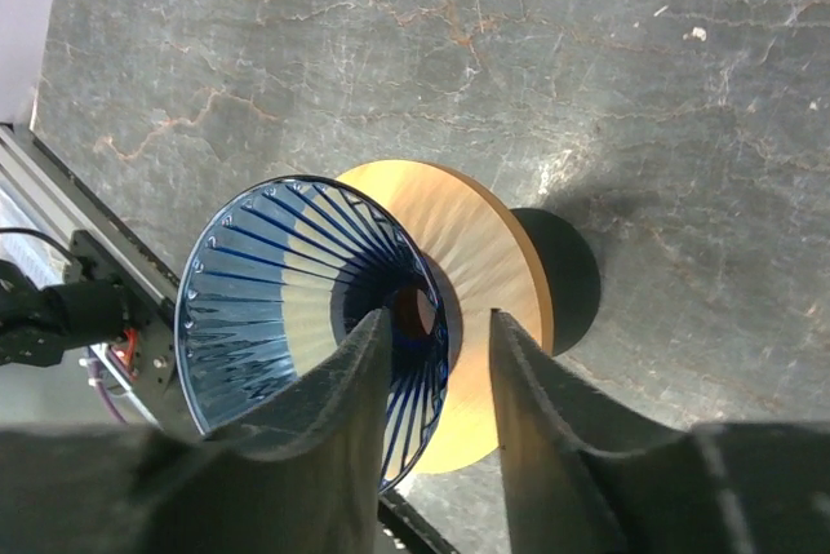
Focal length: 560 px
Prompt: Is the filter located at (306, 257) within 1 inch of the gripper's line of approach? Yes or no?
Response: No

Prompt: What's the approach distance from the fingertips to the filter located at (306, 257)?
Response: 4 centimeters

